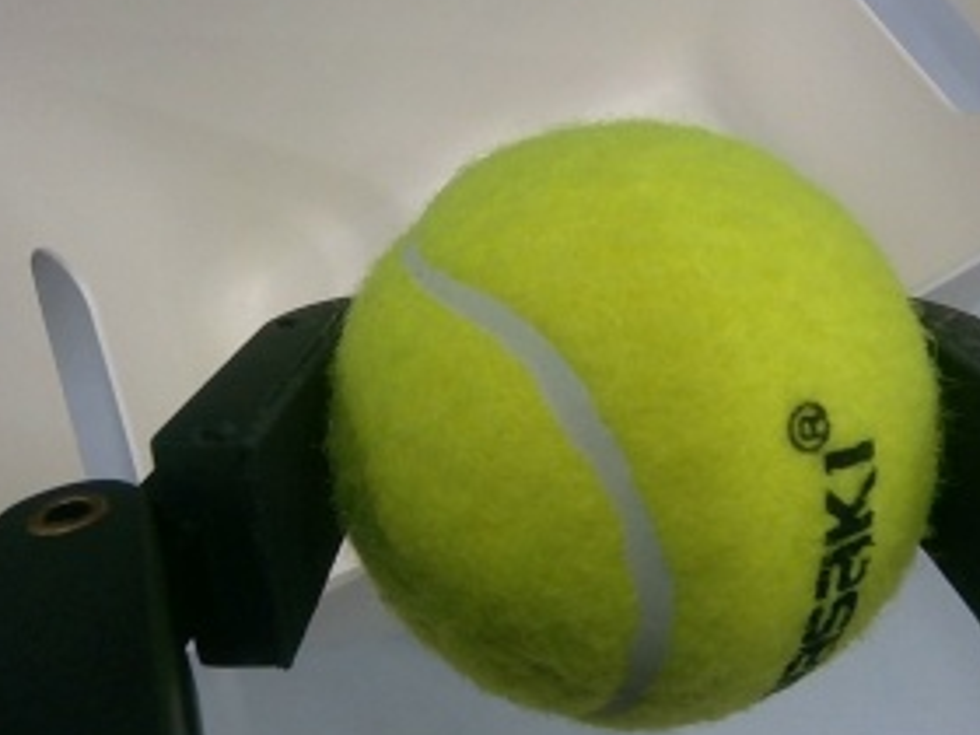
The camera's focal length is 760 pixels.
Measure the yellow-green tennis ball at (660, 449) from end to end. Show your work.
Real size: about 6.2 cm
Opposite edges: (415, 231), (862, 629)
Apparent size = sqrt((862 - 415)^2 + (629 - 231)^2) = 599 px
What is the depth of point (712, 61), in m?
0.316
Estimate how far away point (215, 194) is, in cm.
27.3
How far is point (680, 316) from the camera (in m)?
0.068
